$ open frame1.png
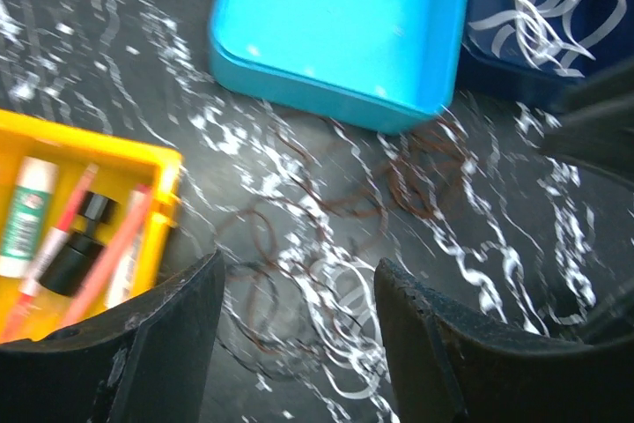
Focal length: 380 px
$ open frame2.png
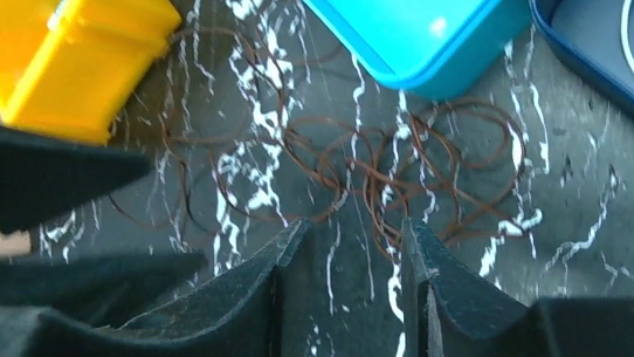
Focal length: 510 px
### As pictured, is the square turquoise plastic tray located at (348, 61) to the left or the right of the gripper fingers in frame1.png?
right

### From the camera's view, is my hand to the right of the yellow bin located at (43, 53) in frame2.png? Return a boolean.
true

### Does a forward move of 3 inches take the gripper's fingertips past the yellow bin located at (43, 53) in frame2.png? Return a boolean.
false

